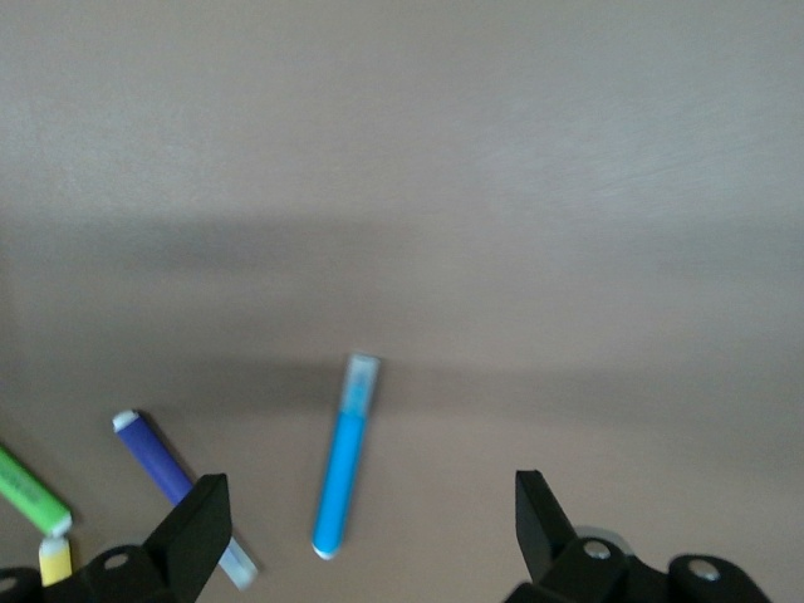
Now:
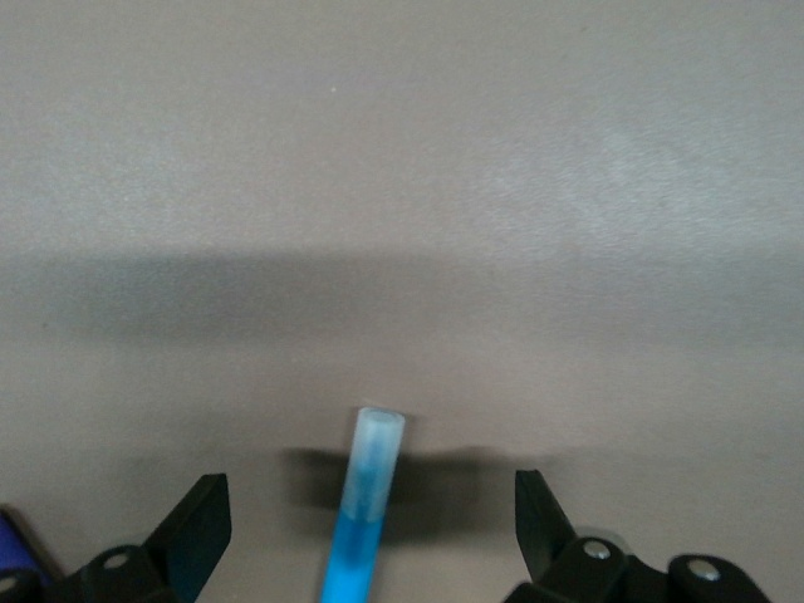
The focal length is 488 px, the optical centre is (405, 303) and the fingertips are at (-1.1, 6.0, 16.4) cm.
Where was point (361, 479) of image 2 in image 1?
[350, 390]
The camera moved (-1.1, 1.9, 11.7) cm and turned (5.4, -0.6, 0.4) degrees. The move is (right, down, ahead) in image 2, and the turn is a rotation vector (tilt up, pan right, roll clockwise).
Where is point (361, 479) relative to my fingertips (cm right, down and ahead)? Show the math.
Match in image 1: (350, 390)
Lens distortion: small
Corrected for the turn = (350, 390) rotated by (-5.4, 0.6, -0.4) degrees = (355, 439)
Shift in y = 439 - 479 = -40 px
Pixels from centre = 439 - 303 = 136 px
Depth = (focal length · move down - pixels from centre · move ahead) / shift = (488 · 1.9 - 136 · 11.7) / (-40) = (927.2 - 1591.2) / (-40) = -664 / (-40) = 16.6 cm
Right of the camera = (x - centre x) · depth / focal length = (361 - 405) · 16.6 / 488 = -1.5 cm
Down from the camera = (y - centre y) · depth / focal length = (479 - 303) · 16.6 / 488 = 6.0 cm
Offset = (right, down, depth) - fingertips = (-1.5, 6.0, 16.6) - (-1.1, 6.0, 16.4) = (-0.4, 0.0, 0.2) cm
Between the fingers? yes
